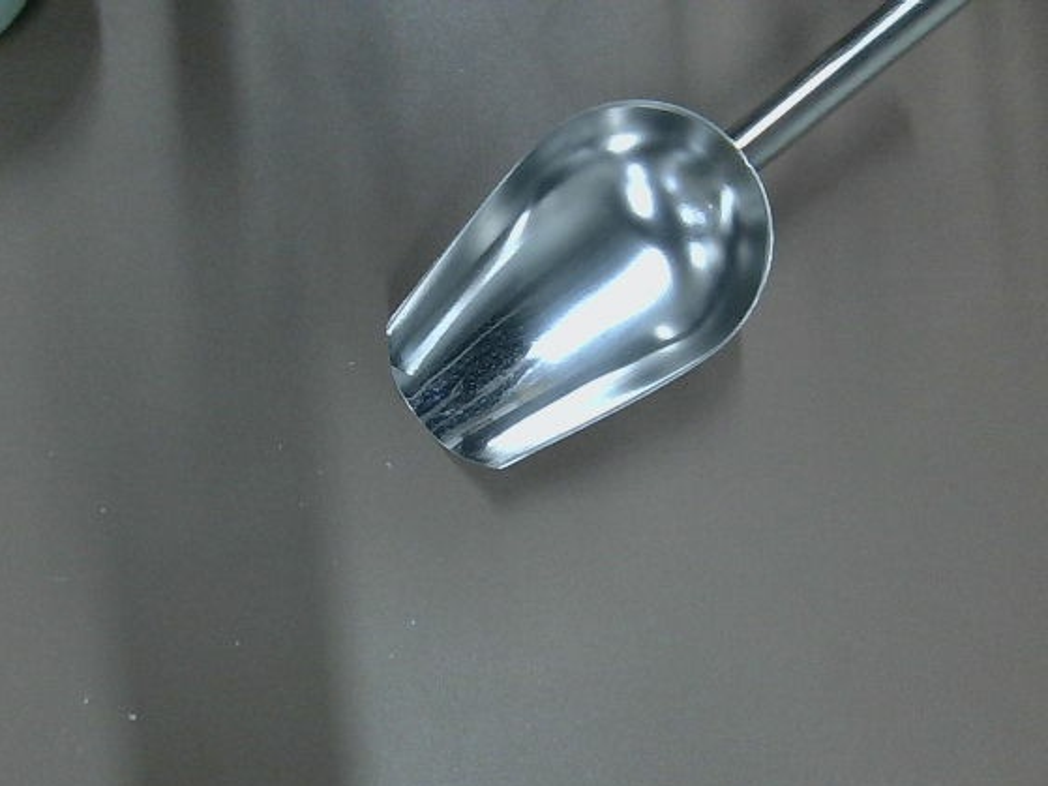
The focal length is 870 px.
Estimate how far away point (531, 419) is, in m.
0.32
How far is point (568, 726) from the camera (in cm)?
34.2
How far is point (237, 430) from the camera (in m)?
0.34
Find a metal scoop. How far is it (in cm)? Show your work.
Location: (608, 267)
Endpoints: (583, 113), (764, 276)
Size in the image = sqrt((764 - 583)^2 + (276 - 113)^2) = 244 px
True size ≈ 8.5 cm
Depth = focal length * true size / size in the image = 870 * 8.5 / 244 = 30.3 cm
